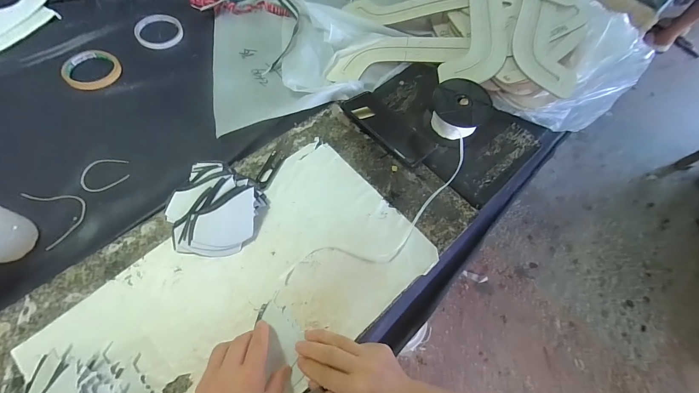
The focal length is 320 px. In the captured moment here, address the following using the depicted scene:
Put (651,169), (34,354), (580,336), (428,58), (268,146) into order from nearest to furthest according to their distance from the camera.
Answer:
(34,354) → (268,146) → (428,58) → (580,336) → (651,169)

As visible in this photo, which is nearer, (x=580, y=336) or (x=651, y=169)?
(x=580, y=336)

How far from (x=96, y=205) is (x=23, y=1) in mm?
496

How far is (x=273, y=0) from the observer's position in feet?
2.208

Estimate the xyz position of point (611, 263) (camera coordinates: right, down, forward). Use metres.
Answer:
(1.166, 0.300, 1.413)

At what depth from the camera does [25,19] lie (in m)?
0.603

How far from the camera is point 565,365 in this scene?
1.149m

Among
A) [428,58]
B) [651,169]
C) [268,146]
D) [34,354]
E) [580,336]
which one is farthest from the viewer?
[651,169]

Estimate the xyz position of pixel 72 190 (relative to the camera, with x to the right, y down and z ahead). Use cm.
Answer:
(-41.0, -0.9, 47.1)

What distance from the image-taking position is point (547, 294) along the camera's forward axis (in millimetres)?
1257

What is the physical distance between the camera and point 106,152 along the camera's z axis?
1.656 feet

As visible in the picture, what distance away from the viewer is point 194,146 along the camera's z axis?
0.505 metres

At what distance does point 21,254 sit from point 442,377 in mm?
1115

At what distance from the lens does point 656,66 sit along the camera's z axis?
6.311 ft

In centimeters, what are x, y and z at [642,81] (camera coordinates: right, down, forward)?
(175.8, -69.2, 191.2)

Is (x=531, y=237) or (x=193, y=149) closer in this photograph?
(x=193, y=149)

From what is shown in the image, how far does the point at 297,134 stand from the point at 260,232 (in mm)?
175

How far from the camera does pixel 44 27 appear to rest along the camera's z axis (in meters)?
0.602

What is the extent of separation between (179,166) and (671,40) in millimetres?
2710

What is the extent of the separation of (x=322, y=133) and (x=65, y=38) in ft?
1.743

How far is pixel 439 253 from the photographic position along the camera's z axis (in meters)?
0.451

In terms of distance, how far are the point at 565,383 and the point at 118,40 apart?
1.612m

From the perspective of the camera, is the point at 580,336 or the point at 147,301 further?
the point at 580,336
